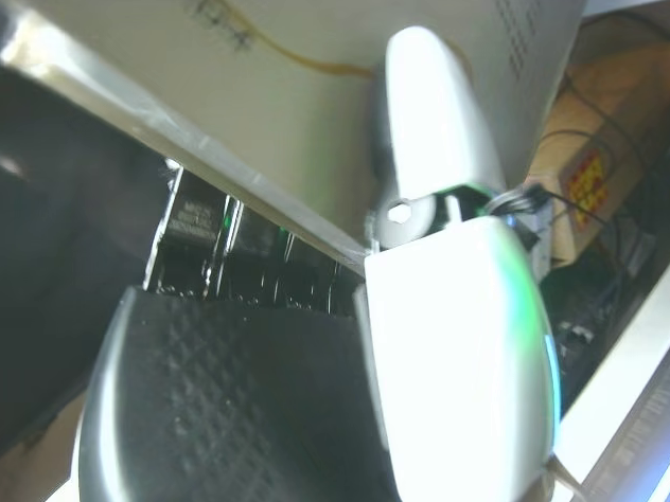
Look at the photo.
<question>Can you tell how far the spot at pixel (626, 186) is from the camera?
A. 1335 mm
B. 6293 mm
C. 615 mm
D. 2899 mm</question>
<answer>C.</answer>
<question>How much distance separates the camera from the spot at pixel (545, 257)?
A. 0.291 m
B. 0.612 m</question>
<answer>B.</answer>
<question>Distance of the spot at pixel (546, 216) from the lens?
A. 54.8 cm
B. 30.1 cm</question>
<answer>A.</answer>
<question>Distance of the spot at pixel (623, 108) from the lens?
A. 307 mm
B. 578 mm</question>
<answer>B.</answer>
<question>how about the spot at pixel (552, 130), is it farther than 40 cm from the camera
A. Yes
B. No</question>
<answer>A.</answer>
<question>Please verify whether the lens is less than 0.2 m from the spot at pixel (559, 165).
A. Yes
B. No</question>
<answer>B.</answer>
